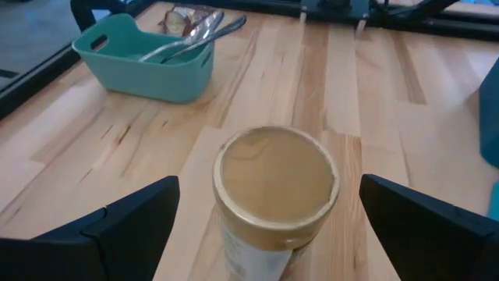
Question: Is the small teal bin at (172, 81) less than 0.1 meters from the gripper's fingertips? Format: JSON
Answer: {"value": false}

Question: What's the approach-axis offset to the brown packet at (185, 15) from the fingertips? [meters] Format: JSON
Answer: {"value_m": 0.363}

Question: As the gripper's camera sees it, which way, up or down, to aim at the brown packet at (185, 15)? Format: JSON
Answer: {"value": "up"}

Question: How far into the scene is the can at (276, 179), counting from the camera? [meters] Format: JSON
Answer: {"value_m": 0.120}

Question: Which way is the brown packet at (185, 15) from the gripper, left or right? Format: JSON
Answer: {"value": "left"}

